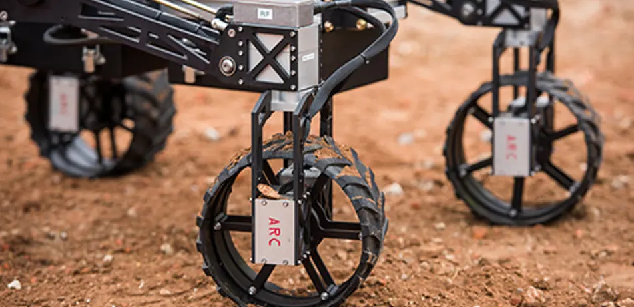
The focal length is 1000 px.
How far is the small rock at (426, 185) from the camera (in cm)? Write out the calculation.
Edge pixels: (416, 186), (434, 185)
True size ≈ 10.2 cm
Size in the image = √((434 − 416)² + (186 − 185)²) = 18 px
Depth = focal length × true size / size in the image = 1000 × 10.2 / 18 = 566.7 cm
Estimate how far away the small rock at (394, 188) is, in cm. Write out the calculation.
Edge pixels: (382, 189), (403, 189)
True size ≈ 11.5 cm
Size in the image = 403 − 382 = 21 px
Depth = focal length × true size / size in the image = 1000 × 11.5 / 21 = 547.6 cm
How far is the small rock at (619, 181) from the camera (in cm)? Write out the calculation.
Edge pixels: (611, 181), (629, 181)
True size ≈ 10.2 cm
Size in the image = 629 − 611 = 18 px
Depth = focal length × true size / size in the image = 1000 × 10.2 / 18 = 566.7 cm
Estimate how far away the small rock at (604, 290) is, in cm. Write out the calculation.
Edge pixels: (591, 294), (618, 294)
True size ≈ 10.9 cm
Size in the image = 618 − 591 = 27 px
Depth = focal length × true size / size in the image = 1000 × 10.9 / 27 = 403.7 cm
